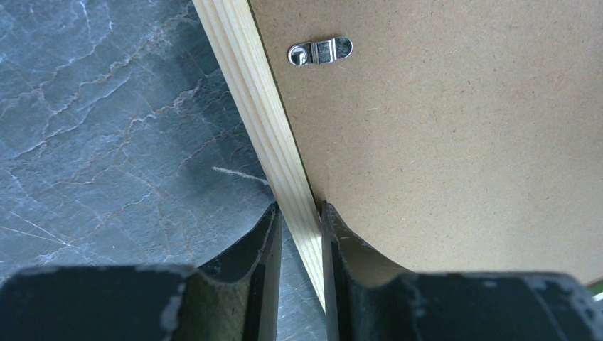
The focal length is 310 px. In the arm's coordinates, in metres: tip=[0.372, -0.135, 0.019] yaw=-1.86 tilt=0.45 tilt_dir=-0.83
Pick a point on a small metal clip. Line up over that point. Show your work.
Small metal clip: pixel (321, 52)
Going straight down, the gripper lands at: (302, 209)
Error right in the image: about 0.008 m
Error up in the image: about 0.071 m
Image right, in the arm's axes = (cos(yaw), sin(yaw)) = (cos(-1.86), sin(-1.86)) = (-0.285, -0.958)
Image up, in the arm's axes = (-sin(yaw), cos(yaw)) = (0.958, -0.285)
Move = error right * image right + error up * image up = 0.008 * (-0.285, -0.958) + 0.071 * (0.958, -0.285) = (0.066, -0.028) m
New position = tip + move = (0.372, -0.135) + (0.066, -0.028) = (0.438, -0.163) m
Length of the move = sqrt(0.066^2 + (-0.028)^2) = 0.072 m
Already lined up (within 0.02 m)? 0.072 >= 0.02, so no
